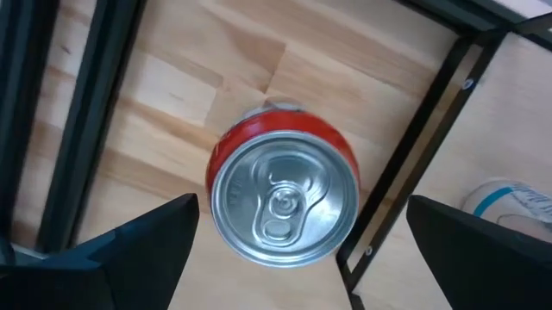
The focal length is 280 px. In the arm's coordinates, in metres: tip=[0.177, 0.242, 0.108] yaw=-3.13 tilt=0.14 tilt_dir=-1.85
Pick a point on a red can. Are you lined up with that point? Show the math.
Red can: at (283, 205)
Going straight down, the gripper lands at: (304, 206)
Offset right in the picture: about -0.009 m
Offset up in the picture: about 0.003 m
Picture right, in the arm's axes = (cos(yaw), sin(yaw)) = (cos(-3.13), sin(-3.13)) = (-1.000, -0.012)
Picture up, in the arm's axes = (-sin(yaw), cos(yaw)) = (0.012, -1.000)
Move = offset right * picture right + offset up * picture up = -0.009 * (-1.000, -0.012) + 0.003 * (0.012, -1.000) = (0.009, -0.003) m
Target = tip + move = (0.177, 0.242) + (0.009, -0.003) = (0.186, 0.239) m
Distance to move = sqrt(0.009^2 + (-0.003)^2) = 0.009 m
Lined up (within 0.02 m)? 0.009 < 0.02, so yes
